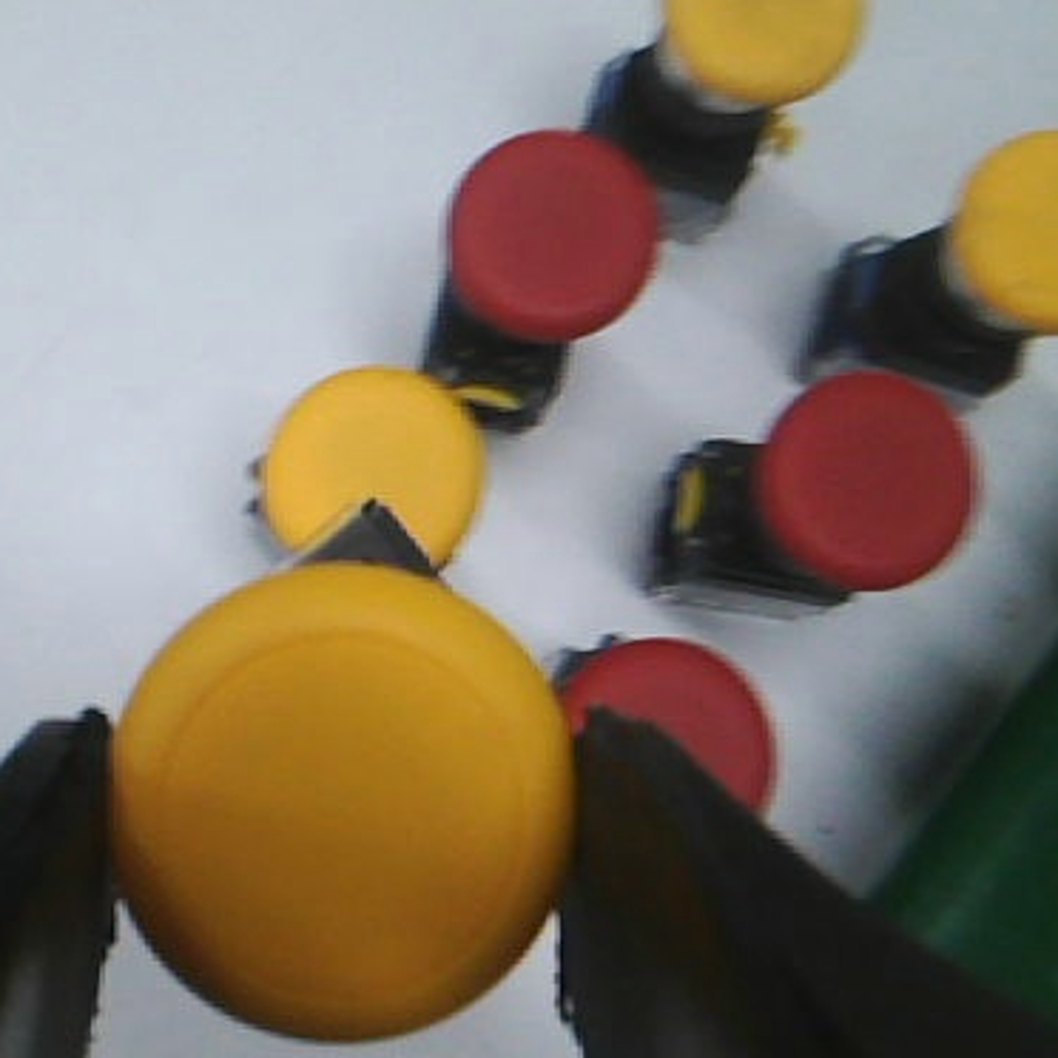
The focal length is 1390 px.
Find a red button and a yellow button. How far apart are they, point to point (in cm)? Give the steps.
Red button: pixel (556, 223), depth ≈ 24.6 cm
Yellow button: pixel (342, 757), depth ≈ 11.5 cm
Offset across the image ≈ 7.9 cm
Depth offset = 24.6 - 11.5 = 13.1 cm
Distance = √(offset across the image² + depth offset²) = √(7.9² + 13.1²) = 15.3 cm
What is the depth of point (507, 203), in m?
0.247
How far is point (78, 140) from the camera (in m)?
0.325
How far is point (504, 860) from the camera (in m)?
0.116
